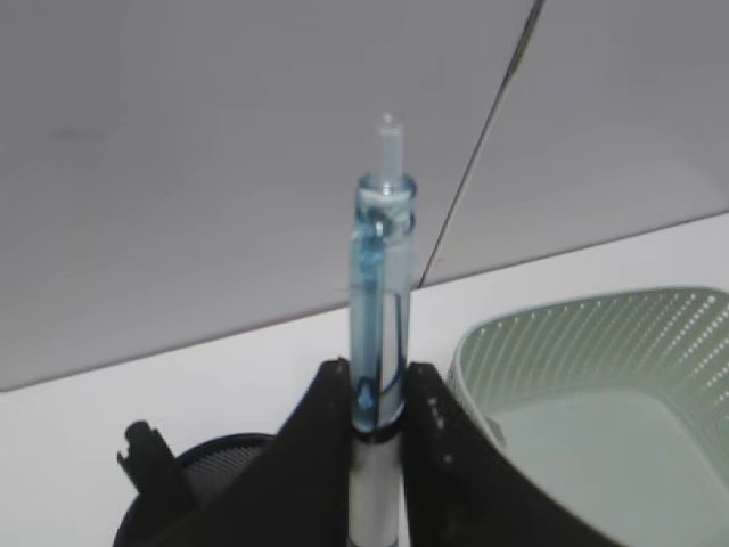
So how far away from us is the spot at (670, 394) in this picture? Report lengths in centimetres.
Approx. 36.6 centimetres

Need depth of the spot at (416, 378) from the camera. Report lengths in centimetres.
Approx. 10.7 centimetres

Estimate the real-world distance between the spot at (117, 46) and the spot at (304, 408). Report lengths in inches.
Approx. 6.6 inches

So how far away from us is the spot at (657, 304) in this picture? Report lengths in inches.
Approx. 13.4 inches

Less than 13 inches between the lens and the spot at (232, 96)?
Yes

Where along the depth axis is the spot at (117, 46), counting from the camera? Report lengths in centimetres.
Approx. 20.3 centimetres

